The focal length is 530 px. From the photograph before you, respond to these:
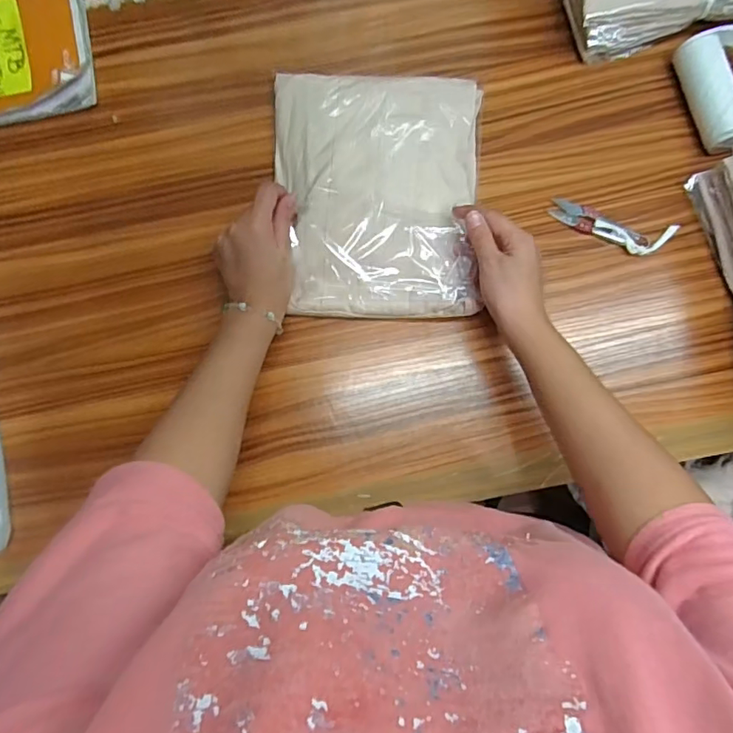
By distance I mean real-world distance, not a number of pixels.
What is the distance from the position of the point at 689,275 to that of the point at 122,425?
0.596 metres

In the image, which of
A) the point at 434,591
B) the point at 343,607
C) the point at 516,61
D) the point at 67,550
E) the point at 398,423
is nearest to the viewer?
the point at 343,607

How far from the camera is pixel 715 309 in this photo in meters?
0.536

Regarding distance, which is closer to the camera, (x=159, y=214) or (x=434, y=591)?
(x=434, y=591)

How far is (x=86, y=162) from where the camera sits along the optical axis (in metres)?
0.571

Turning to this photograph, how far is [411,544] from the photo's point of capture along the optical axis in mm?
277

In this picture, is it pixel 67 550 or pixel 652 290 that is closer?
pixel 67 550

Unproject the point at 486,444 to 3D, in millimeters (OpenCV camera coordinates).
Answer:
(117, 76, 521)

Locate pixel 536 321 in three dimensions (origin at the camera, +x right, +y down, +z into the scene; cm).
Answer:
(13.8, -3.6, 43.2)

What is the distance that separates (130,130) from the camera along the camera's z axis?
22.68 inches

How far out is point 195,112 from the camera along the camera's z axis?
581 mm

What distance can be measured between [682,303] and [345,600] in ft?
1.574

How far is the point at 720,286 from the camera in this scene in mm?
533

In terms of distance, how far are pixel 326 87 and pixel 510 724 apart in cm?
54.5

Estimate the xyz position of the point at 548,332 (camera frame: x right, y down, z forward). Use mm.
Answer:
(146, -28, 428)

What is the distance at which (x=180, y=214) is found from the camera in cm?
57.4

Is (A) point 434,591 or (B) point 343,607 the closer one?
(B) point 343,607

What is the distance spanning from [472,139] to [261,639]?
0.505m

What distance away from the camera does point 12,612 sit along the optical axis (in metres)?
0.268

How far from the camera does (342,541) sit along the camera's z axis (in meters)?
0.264

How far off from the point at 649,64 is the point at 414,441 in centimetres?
46.8

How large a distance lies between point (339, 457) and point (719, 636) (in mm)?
326

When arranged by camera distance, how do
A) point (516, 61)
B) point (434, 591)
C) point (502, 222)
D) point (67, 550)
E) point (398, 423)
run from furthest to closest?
point (516, 61)
point (398, 423)
point (502, 222)
point (67, 550)
point (434, 591)
